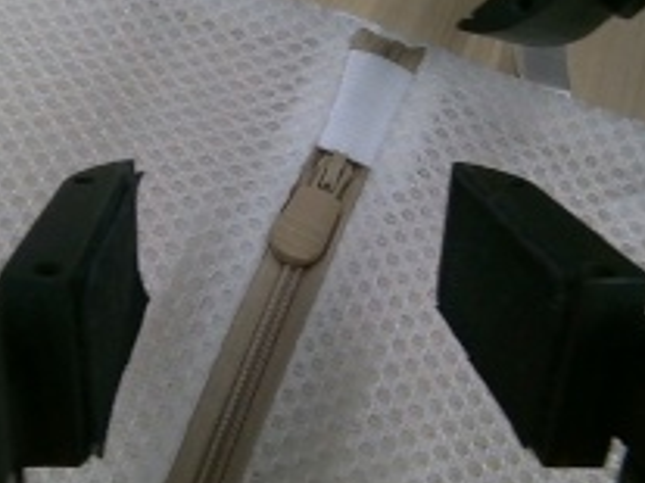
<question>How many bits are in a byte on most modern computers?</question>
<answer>Eight bits</answer>
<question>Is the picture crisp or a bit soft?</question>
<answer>The picture is a bit soft and grainy.</answer>
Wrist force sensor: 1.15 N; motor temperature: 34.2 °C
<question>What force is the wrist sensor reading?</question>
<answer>The wrist force sensor reads 1.15 N.</answer>
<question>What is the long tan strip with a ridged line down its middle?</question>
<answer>Zipper</answer>
<question>what is distance of point (79, 300) to the camera</question>
<answer>6.9 centimeters.</answer>
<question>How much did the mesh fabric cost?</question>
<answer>Can't tell from the photo.</answer>
<question>Estimate how far from the lens the zipper slider at (303, 222) is.</question>
<answer>13.7 centimeters.</answer>
